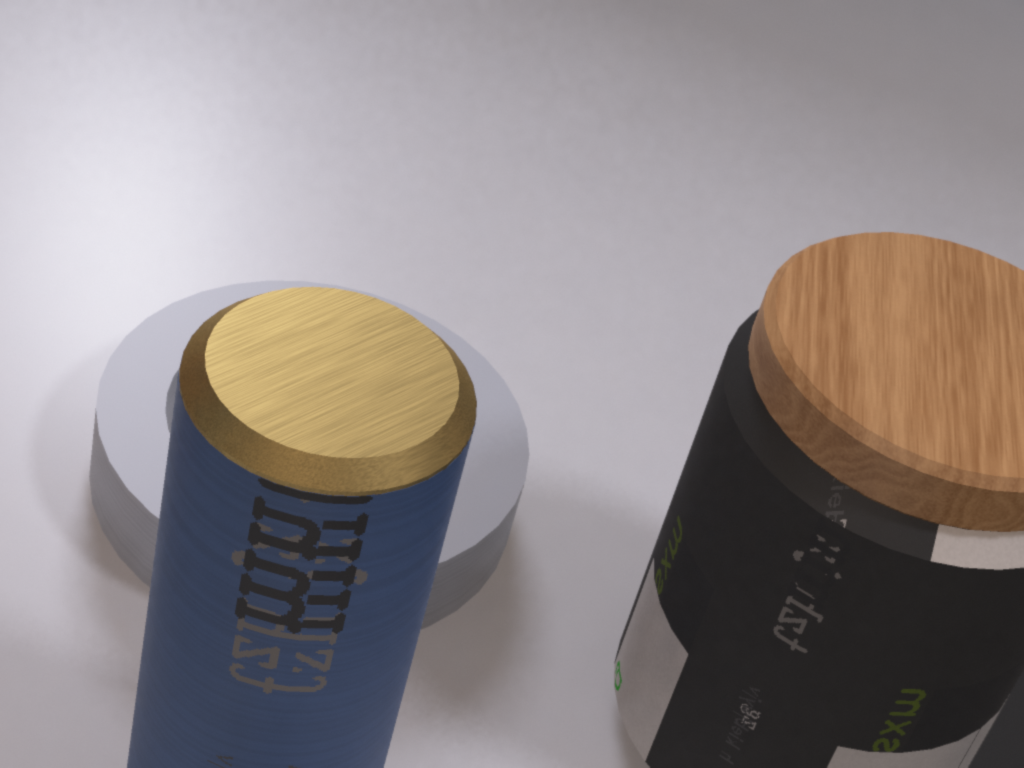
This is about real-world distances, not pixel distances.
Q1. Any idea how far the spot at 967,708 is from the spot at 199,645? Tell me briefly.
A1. approx 16.9 centimetres

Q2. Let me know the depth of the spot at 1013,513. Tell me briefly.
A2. Depth: 38.5 centimetres.

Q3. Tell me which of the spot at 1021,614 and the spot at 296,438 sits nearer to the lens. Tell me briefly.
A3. I'd say the spot at 296,438.

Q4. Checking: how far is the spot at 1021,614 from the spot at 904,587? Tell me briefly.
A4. The distance is about 3.0 centimetres.

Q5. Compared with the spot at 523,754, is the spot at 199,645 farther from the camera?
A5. nope

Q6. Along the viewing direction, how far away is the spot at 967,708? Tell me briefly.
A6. It's roughly 42.5 centimetres from the lens.

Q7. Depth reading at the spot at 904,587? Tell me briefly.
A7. Somewhere near 39.4 centimetres.

